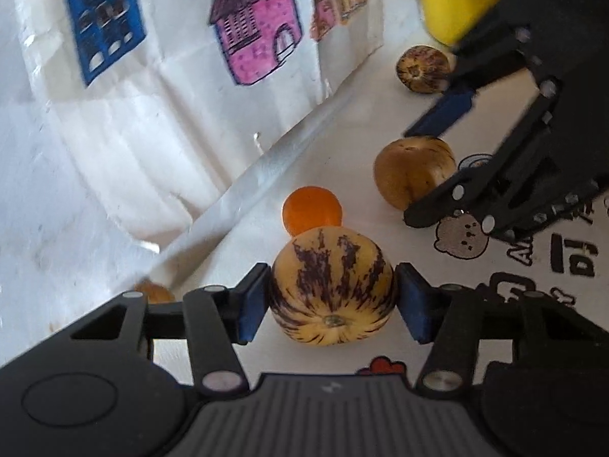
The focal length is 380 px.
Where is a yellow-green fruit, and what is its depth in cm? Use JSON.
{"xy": [333, 285], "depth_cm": 12.6}
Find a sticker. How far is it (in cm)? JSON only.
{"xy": [254, 18], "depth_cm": 19.9}
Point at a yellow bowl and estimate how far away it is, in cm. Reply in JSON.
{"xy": [451, 8], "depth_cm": 39.8}
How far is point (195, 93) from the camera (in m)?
0.170
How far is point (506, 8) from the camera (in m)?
0.171
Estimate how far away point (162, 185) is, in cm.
14.7
